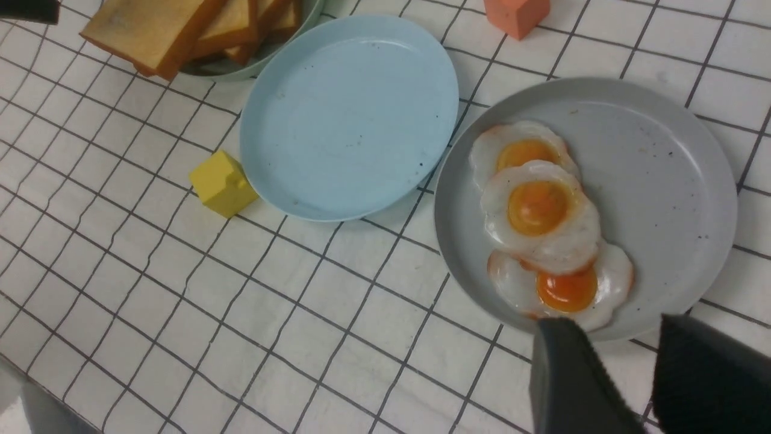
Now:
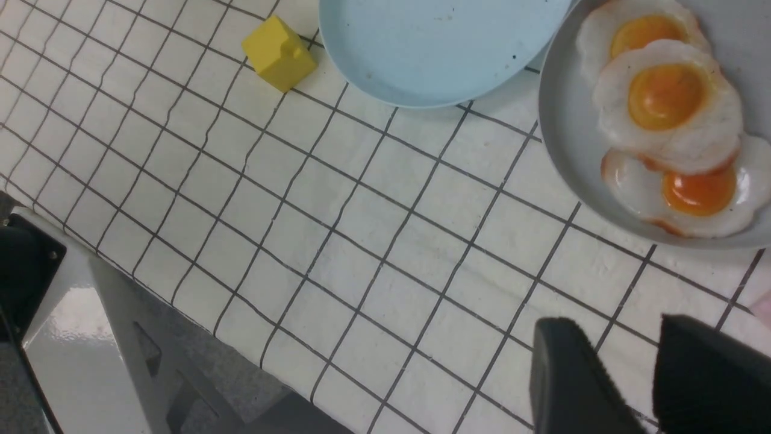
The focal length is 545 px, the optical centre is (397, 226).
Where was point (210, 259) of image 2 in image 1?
[144, 384]
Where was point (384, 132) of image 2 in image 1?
[322, 256]
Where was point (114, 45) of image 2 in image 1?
[64, 171]
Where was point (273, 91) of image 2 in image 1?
[217, 217]
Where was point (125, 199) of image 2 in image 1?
[61, 322]
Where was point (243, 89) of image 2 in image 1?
[187, 215]
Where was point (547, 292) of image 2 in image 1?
[477, 411]
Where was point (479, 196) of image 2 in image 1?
[410, 316]
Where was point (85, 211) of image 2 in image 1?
[18, 334]
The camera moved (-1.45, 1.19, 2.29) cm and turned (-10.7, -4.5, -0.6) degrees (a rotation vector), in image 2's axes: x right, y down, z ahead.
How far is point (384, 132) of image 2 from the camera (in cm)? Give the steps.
Same point in image 1: (322, 256)
Lens distortion: small
Corrected for the turn = (322, 256) rotated by (10.7, 4.5, 0.6) degrees = (365, 153)
Disparity in y = 153 - 132 = 21 px
Pixels from centre = 153 - 226 = -73 px
Depth = (focal length · move down - pixels from centre · move ahead) / disparity = (545 · 1.19 - (-73) · 2.29) / 21 = (648.55 - (-167.17)) / 21 = 815.72 / 21 = 38.8 cm
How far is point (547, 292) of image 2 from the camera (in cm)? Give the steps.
Same point in image 1: (477, 411)
Lens distortion: small
Corrected for the turn = (477, 411) rotated by (10.7, 4.5, 0.6) degrees = (516, 306)
Disparity in x = 516 - 547 = -31 px
Pixels from centre = 516 - 397 = 119 px
Depth = (focal length · move right - pixels from centre · move ahead) / disparity = (545 · (-1.45) - 119 · 2.29) / (-31) = (-790.25 - 272.51) / (-31) = -1062.76 / (-31) = 34.3 cm
